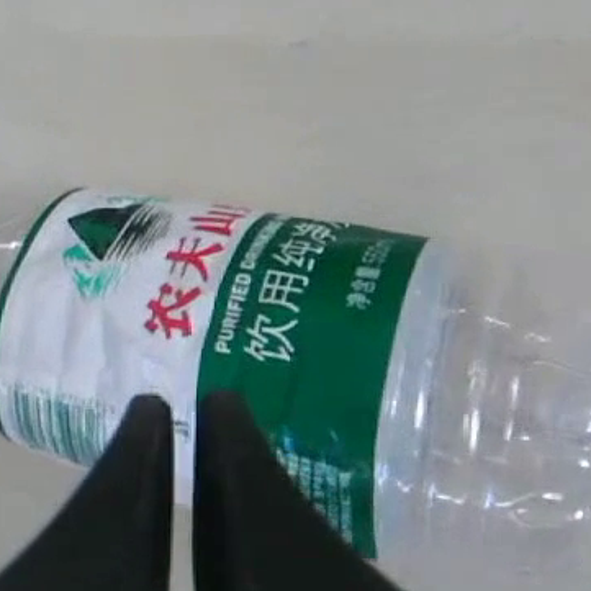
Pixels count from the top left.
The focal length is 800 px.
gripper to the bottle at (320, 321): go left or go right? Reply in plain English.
Relative to the gripper, the bottle at (320, 321) is on the right.
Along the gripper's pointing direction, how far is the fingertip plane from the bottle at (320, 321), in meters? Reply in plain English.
The approach depth from the fingertips to the bottle at (320, 321) is about 0.035 m.
